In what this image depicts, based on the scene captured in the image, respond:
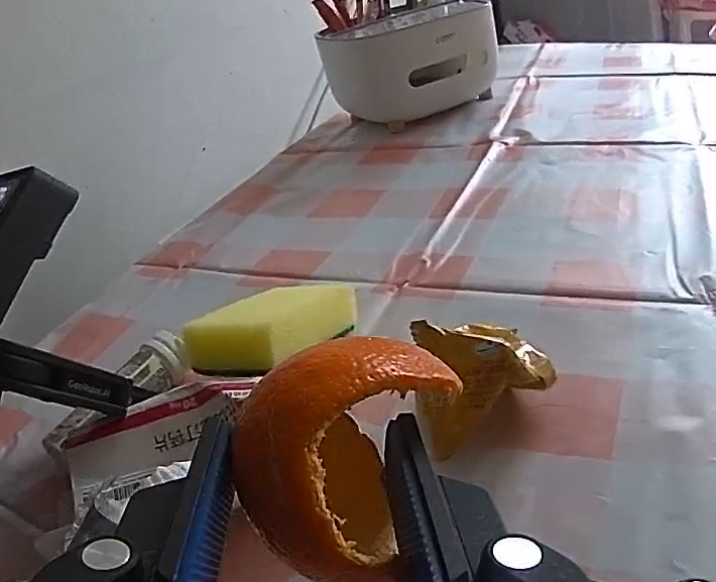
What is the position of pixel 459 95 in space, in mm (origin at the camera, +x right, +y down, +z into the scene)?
(119, -225, 687)

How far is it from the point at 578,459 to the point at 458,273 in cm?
17.7

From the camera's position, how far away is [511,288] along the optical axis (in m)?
0.379

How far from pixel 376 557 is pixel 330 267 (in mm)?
358

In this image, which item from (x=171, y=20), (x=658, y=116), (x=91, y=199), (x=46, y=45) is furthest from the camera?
(x=171, y=20)

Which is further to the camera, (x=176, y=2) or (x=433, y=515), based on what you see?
(x=176, y=2)

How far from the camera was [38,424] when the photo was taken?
1.174 ft

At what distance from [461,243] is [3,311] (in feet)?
1.020

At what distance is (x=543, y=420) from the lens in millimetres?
282

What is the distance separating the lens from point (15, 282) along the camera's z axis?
0.231 m

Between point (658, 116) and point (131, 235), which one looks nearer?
point (658, 116)

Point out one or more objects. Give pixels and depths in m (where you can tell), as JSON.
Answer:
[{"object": "white utensil caddy", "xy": [409, 65], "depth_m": 0.640}, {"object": "curled orange peel", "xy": [324, 444]}]

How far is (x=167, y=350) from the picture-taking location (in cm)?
34.5

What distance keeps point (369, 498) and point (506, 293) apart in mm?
285

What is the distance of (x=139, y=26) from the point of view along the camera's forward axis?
753 mm

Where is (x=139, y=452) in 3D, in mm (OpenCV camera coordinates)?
(-96, 72, 257)

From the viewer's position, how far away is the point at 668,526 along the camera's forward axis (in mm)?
214

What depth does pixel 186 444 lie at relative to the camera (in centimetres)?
25.7
